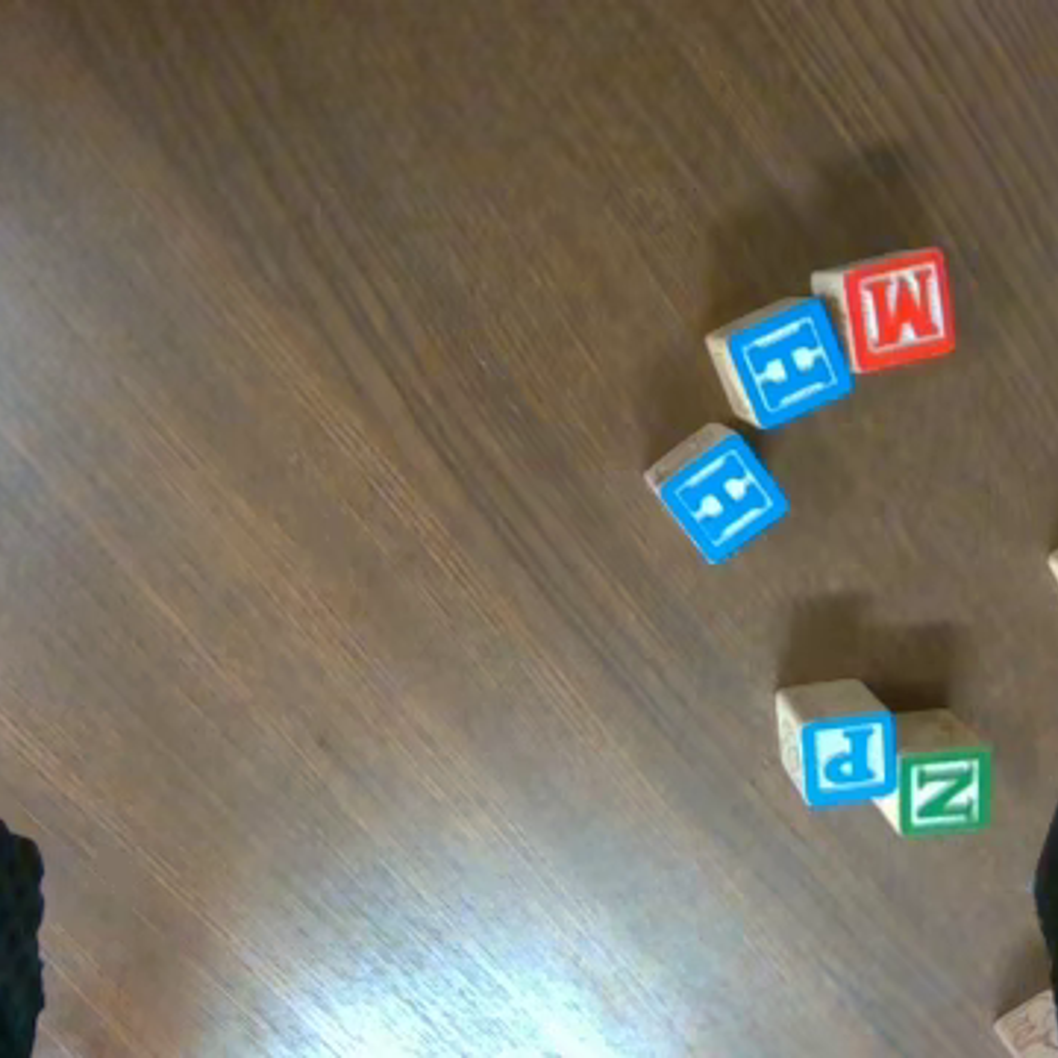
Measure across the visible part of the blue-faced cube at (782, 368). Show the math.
Actual size ≈ 3.2 cm
Edges: (759, 313), (801, 413)
Apparent size = sqrt((801 - 759)^2 + (413 - 313)^2) = 108 px
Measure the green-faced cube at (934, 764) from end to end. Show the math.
Actual size ≈ 4.1 cm
Edges: (934, 712), (934, 836)
Apparent size = 836 - 712 = 124 px
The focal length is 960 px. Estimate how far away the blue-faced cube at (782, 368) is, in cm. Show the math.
Distance from the camera = focal length * actual size / apparent size = 960 * 3.2 / 108 = 28.4 cm
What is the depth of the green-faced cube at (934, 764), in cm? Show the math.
Distance from the camera = focal length * actual size / apparent size = 960 * 4.1 / 124 = 31.7 cm
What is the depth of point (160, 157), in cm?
29.5
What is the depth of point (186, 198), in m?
0.30
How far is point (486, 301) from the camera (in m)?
0.31
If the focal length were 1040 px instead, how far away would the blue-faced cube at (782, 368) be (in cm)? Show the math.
Distance from the camera = focal length * actual size / apparent size = 1040 * 3.2 / 108 = 30.8 cm
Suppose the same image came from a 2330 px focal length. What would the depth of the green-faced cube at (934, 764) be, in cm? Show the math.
Distance from the camera = focal length * actual size / apparent size = 2330 * 4.1 / 124 = 77.0 cm
